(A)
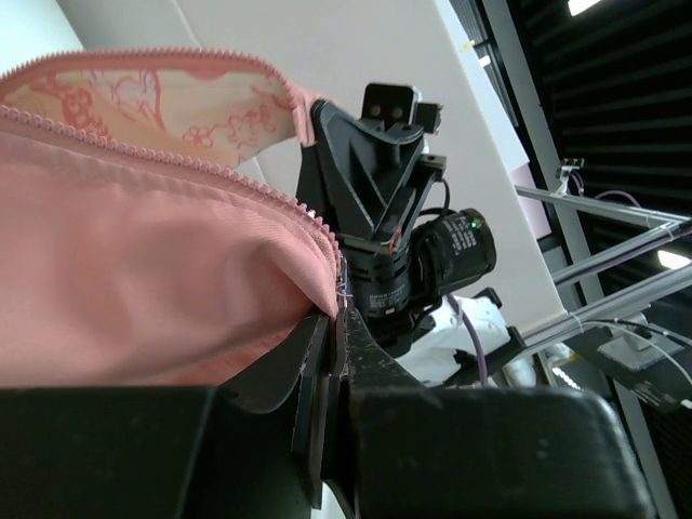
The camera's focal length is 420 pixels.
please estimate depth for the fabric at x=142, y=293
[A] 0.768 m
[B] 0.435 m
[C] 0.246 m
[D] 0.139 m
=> [D] 0.139 m
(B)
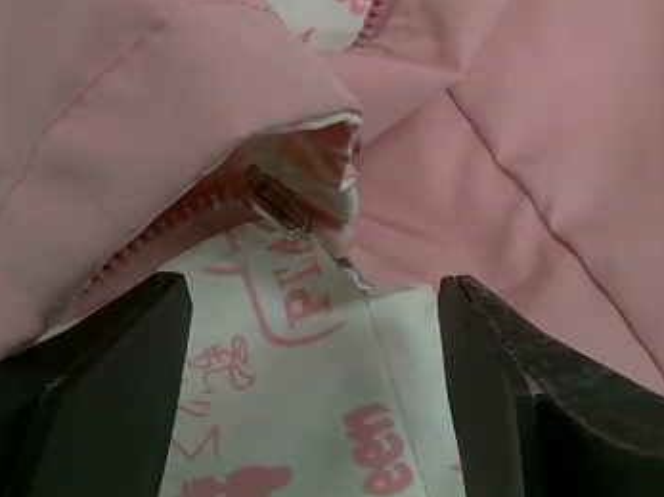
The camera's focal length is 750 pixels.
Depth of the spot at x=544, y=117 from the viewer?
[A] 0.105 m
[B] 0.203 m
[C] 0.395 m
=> [B] 0.203 m
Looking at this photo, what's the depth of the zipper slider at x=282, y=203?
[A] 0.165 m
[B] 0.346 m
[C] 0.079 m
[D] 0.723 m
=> [A] 0.165 m
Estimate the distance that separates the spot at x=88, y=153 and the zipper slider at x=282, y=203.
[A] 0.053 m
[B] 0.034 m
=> [A] 0.053 m
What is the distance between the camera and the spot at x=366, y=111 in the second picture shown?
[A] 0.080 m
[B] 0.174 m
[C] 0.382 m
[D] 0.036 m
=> [B] 0.174 m
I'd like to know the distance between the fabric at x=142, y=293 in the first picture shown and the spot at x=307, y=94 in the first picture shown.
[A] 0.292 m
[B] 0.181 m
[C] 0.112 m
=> [C] 0.112 m
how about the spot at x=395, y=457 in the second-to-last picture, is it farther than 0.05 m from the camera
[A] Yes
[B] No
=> [B] No
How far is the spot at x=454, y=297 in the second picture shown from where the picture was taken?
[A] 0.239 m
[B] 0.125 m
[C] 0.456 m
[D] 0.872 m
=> [B] 0.125 m
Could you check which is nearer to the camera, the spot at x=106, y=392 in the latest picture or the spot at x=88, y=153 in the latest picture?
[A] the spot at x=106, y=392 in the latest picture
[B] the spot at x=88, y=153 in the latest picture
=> [A] the spot at x=106, y=392 in the latest picture
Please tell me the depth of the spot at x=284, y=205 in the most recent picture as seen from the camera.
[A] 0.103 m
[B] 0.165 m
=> [B] 0.165 m
